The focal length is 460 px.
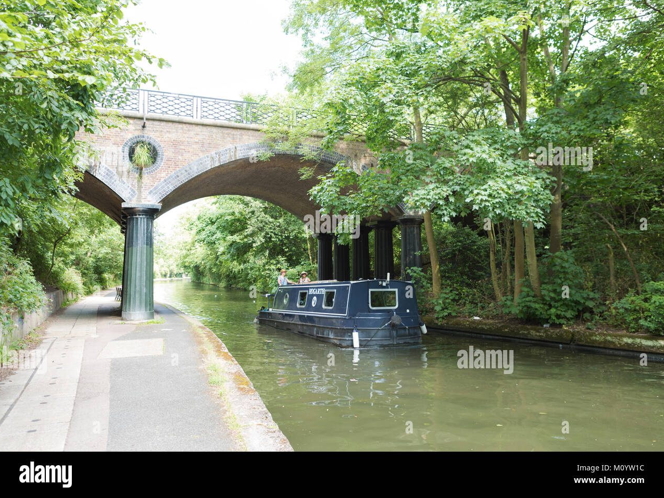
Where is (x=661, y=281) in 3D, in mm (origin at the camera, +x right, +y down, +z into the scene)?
(6448, 636, 8957)

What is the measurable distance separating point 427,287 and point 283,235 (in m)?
14.7

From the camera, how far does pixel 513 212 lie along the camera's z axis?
8596mm

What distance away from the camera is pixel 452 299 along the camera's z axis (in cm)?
1382

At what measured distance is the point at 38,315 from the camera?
10.5 m

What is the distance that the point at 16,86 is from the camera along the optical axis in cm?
446

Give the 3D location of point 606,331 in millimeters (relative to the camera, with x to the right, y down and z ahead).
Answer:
(5745, 1713, 9566)

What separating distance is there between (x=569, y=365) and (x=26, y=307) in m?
9.41

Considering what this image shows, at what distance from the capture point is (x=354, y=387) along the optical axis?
22.5ft

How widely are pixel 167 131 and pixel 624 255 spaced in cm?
1210

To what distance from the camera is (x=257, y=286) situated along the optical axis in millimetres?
32809

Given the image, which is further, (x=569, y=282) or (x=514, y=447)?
(x=569, y=282)

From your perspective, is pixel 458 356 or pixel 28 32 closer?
pixel 28 32

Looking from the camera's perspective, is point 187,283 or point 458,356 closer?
point 458,356

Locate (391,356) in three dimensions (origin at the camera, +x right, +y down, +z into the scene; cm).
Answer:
(123, 221, 944)

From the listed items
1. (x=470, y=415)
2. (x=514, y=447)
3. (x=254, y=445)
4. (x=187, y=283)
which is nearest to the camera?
(x=254, y=445)

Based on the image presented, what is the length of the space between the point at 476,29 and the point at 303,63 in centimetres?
758

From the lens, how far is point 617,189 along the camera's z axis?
9.85 metres

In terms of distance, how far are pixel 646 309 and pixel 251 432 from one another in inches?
334

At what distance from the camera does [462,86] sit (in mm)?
12658

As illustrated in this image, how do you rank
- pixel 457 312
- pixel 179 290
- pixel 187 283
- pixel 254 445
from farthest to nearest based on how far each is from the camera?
pixel 187 283 → pixel 179 290 → pixel 457 312 → pixel 254 445

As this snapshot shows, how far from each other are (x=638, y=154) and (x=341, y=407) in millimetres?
9002

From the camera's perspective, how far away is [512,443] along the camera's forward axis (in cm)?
460
